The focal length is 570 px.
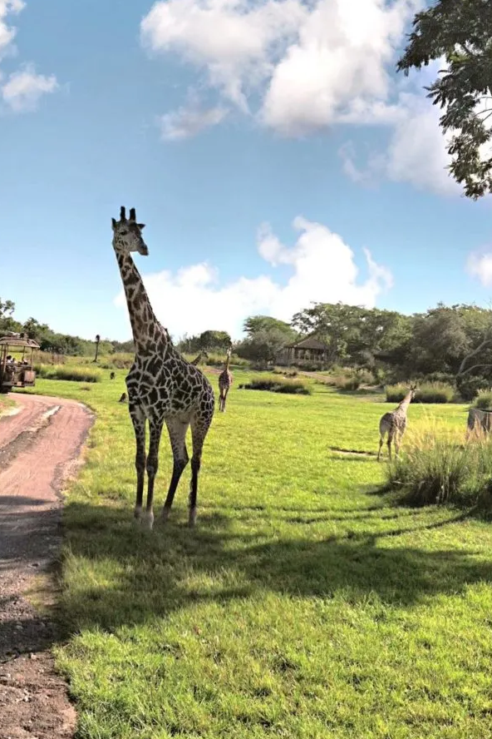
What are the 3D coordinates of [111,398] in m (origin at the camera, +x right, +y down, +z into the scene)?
(-6.01, 1.28, 25.59)

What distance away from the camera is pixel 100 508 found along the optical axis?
7.57m

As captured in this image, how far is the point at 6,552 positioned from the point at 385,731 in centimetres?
415

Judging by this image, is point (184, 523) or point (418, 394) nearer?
point (184, 523)

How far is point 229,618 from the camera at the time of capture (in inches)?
175

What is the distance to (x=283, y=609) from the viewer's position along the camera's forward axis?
4.67 m

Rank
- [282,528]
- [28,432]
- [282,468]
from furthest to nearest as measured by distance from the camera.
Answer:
[28,432] → [282,468] → [282,528]

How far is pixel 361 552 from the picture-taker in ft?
21.2

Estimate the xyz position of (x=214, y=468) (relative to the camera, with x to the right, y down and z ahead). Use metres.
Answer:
(-0.62, 1.93, 11.14)

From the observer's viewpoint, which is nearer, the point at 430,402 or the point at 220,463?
the point at 220,463

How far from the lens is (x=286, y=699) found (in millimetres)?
3404

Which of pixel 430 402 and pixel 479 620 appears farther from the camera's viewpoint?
pixel 430 402

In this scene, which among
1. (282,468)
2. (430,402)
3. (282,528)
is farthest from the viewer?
(430,402)

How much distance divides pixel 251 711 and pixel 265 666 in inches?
20.5

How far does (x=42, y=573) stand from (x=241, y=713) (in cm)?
275

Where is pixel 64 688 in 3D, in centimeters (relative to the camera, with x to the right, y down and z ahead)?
(-109, 191, 348)

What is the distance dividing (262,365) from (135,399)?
5895 centimetres

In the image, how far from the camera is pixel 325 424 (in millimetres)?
20075

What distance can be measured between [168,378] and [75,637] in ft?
11.5

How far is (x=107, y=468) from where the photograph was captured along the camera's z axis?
10.3 meters

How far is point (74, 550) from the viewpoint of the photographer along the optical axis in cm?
578

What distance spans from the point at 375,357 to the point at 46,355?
37.3 metres

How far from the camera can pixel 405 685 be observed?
365 cm
